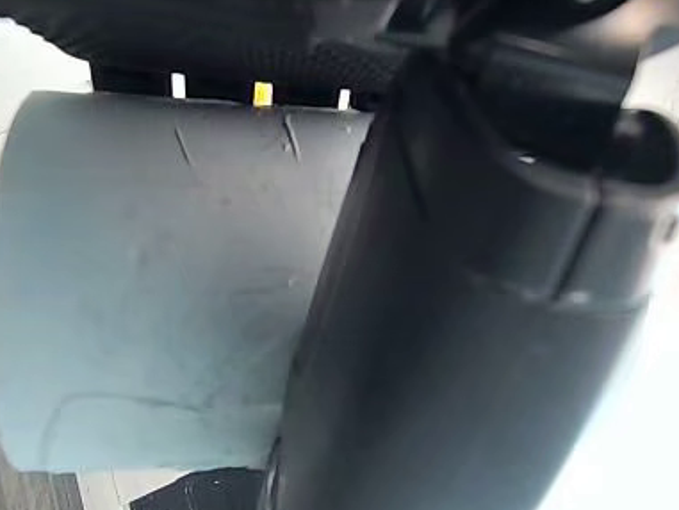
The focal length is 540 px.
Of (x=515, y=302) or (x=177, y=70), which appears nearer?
(x=515, y=302)

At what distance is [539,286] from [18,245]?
0.224 feet

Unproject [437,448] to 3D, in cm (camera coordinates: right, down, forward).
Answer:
(1.1, 2.1, 6.1)

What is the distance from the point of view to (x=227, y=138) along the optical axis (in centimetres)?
8.5

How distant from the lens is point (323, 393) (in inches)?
2.65

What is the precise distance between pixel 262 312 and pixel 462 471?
33 millimetres

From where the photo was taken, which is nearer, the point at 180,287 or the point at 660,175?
the point at 660,175

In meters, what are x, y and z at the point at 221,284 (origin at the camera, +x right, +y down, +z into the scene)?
(-0.017, 0.004, 0.078)

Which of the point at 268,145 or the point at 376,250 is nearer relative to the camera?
the point at 376,250

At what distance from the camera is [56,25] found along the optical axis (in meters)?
0.06

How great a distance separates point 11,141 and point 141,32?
0.03 m

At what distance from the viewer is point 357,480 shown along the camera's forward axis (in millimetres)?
66

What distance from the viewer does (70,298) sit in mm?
75

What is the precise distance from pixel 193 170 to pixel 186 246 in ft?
0.04

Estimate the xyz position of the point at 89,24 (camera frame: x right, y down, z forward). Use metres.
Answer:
(-0.029, -0.026, 0.059)

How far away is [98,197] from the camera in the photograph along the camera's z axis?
7.8 centimetres

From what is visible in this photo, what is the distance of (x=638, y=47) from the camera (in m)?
0.05

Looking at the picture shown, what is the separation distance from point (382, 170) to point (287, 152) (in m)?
0.03

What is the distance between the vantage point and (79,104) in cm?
8.4

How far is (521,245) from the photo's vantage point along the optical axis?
0.05m
